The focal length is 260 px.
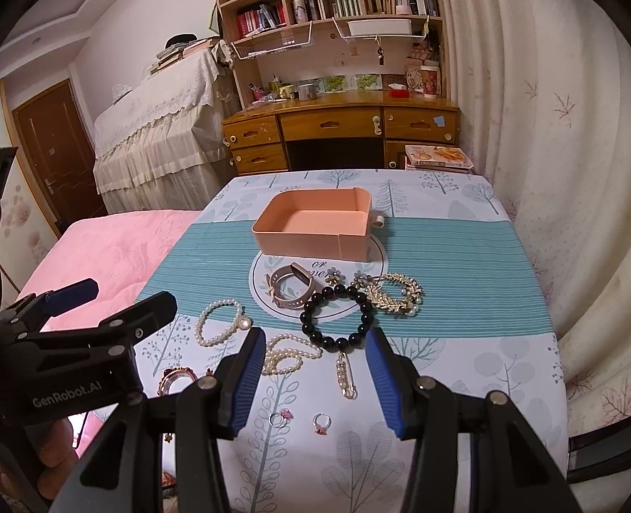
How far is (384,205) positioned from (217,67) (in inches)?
54.96

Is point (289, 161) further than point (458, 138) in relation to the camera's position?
Yes

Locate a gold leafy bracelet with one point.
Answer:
[391, 298]

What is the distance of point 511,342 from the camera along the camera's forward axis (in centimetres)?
22.6

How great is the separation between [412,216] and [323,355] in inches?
11.37

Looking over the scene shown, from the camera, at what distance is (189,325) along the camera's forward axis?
32.9 centimetres

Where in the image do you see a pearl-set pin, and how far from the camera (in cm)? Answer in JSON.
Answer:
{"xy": [345, 375], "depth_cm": 24.8}

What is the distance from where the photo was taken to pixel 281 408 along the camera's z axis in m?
0.230

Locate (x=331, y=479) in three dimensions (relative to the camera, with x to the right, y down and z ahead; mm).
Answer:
(15, 203, 169)

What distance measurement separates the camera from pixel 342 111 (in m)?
1.036

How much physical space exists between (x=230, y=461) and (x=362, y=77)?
5.846ft

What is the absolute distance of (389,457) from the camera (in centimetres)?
17.5

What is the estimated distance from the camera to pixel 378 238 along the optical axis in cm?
39.8

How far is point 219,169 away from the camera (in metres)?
1.401

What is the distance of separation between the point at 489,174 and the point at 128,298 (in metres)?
1.216

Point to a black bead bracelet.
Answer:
[337, 317]

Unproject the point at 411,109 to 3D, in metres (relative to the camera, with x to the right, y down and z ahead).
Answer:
(0.417, -0.644, 0.930)

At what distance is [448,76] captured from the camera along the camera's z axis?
0.924 meters

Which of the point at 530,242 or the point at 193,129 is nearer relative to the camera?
the point at 530,242
